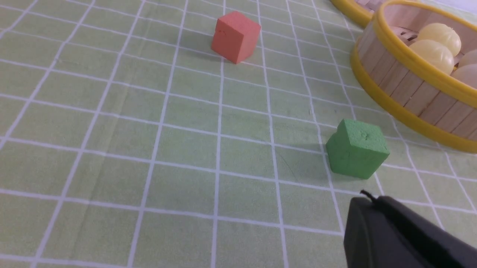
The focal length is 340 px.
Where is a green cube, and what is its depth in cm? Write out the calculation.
Location: (356, 153)
Opposite edges: (326, 142), (388, 156)
Size in pixels = sqrt((388 - 326)^2 + (156 - 142)^2) = 64 px
Actual size: about 5.3 cm
Distance = focal length * actual size / size in pixels = 340 * 5.3 / 64 = 28.2 cm
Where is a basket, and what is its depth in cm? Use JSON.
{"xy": [410, 97], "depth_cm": 36.2}
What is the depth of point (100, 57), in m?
0.308
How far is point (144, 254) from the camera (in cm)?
19.9
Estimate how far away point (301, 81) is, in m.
0.376
